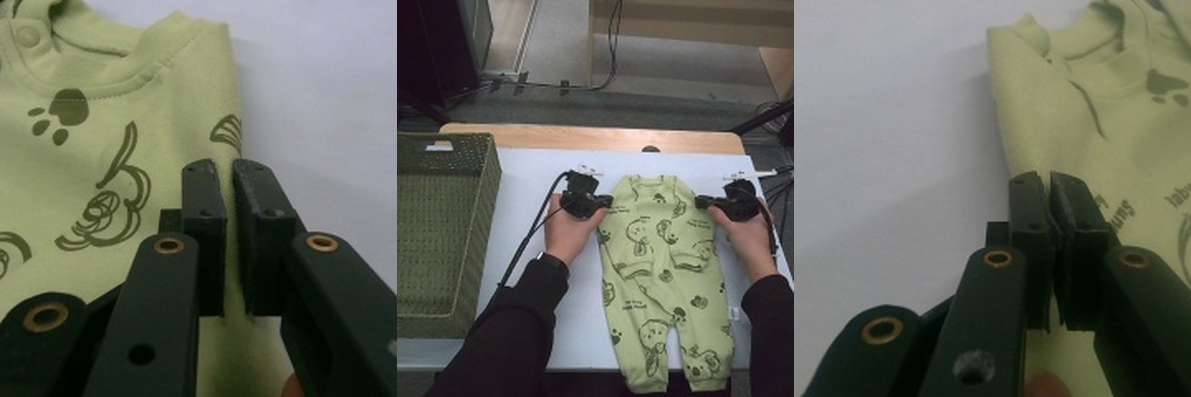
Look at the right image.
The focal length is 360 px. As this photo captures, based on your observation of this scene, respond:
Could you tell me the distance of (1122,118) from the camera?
0.17 m

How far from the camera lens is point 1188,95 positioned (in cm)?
18.1

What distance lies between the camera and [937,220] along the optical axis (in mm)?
132

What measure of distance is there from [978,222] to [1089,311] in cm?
6.2

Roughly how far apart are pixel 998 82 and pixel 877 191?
0.207 feet

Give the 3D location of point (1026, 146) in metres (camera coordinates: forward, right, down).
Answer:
(0.127, 0.012, -0.018)

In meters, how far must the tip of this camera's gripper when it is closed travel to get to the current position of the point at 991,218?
0.03

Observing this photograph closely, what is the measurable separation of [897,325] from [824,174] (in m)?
0.09

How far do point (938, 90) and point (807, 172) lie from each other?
0.07m

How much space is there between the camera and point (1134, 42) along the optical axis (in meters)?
0.19

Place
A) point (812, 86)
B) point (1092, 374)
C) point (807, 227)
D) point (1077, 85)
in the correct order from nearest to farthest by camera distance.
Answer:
point (1092, 374)
point (807, 227)
point (812, 86)
point (1077, 85)

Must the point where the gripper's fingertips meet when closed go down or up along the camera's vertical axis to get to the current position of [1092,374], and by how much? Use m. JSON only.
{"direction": "down", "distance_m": 0.046}

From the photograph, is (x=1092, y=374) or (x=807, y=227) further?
(x=807, y=227)

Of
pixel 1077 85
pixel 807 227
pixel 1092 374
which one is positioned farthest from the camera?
pixel 1077 85

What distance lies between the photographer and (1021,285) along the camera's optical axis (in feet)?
0.22

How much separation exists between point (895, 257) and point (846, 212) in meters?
0.02

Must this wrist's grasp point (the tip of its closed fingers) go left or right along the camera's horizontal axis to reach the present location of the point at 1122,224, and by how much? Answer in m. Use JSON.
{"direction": "right", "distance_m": 0.034}

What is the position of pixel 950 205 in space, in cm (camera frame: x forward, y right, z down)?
(13.5, -1.6, 0.3)

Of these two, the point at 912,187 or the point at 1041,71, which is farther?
the point at 1041,71

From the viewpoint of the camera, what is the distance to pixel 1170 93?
0.18 m

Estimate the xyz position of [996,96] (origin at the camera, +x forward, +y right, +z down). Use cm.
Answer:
(14.1, 0.2, -4.0)

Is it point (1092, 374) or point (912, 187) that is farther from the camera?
point (912, 187)

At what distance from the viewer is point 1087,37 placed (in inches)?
7.69

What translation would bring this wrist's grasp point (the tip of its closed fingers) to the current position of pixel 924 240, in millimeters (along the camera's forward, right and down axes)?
(16, -38, 13)

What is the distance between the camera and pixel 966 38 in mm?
182

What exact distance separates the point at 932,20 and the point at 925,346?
0.17 meters

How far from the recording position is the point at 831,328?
0.11 m
